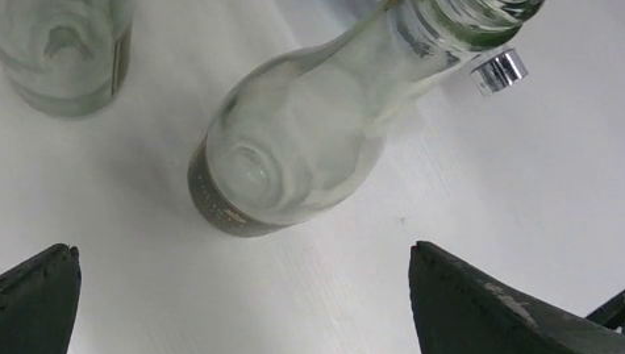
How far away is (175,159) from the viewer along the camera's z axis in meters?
0.404

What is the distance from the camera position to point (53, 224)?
1.208 feet

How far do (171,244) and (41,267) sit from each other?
281 millimetres

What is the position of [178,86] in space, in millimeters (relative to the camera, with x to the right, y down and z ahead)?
(-100, -67, 415)

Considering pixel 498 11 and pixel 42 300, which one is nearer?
pixel 42 300

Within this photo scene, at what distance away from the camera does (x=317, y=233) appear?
16.93 inches

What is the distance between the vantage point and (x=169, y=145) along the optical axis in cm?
40.5

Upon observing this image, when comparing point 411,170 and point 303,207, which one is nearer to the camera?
point 303,207

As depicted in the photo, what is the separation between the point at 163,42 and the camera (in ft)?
1.369

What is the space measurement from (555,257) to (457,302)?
0.419 meters

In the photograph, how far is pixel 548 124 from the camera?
519 millimetres

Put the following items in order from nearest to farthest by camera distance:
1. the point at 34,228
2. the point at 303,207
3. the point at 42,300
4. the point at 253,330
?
the point at 42,300
the point at 303,207
the point at 34,228
the point at 253,330

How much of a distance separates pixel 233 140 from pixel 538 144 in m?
0.336

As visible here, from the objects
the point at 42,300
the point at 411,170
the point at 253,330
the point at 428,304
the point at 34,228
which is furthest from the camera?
the point at 411,170

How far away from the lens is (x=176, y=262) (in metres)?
0.391

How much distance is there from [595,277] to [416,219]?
17.1 cm

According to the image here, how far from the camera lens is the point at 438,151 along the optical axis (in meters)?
0.478

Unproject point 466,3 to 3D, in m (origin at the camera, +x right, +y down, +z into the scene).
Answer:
(0.036, -0.041, 0.139)

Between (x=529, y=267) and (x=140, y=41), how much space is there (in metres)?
0.359

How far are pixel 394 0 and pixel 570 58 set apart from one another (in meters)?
0.437

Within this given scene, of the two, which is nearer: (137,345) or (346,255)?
(137,345)

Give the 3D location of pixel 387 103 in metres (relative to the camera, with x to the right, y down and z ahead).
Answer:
(0.025, -0.025, 0.200)

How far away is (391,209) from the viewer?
0.454 m
